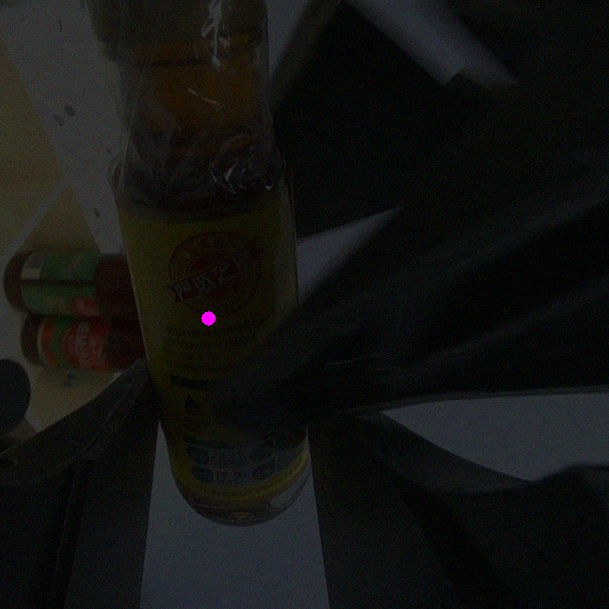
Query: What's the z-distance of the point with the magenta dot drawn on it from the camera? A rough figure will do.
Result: The point with the magenta dot drawn on it sits about 10 cm away.
